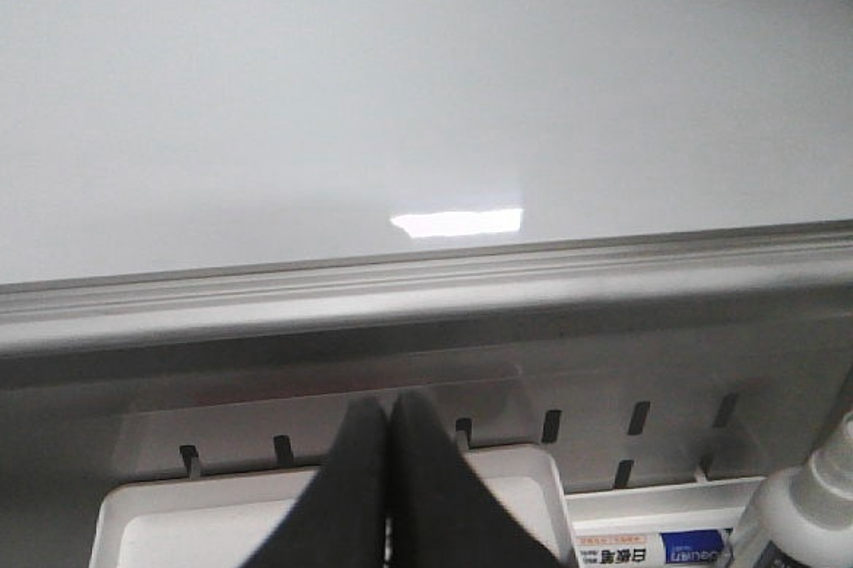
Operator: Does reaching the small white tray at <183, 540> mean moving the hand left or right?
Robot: left
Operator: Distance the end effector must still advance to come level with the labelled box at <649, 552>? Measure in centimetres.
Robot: 17 centimetres
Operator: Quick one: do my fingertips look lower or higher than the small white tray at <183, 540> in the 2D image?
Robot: higher
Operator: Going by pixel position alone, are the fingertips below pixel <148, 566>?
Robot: nope
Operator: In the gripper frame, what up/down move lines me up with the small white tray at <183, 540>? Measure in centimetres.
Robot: 16 centimetres down
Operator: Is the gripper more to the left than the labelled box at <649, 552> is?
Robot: yep
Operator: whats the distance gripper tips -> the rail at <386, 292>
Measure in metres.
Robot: 0.10 metres
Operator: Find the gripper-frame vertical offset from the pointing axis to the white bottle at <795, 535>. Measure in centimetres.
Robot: 12 centimetres down
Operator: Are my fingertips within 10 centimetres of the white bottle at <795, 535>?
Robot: nope
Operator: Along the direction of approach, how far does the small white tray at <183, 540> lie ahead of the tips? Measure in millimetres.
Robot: 154 millimetres
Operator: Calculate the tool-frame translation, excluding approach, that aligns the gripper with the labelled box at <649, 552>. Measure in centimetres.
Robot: 12 centimetres right; 18 centimetres down
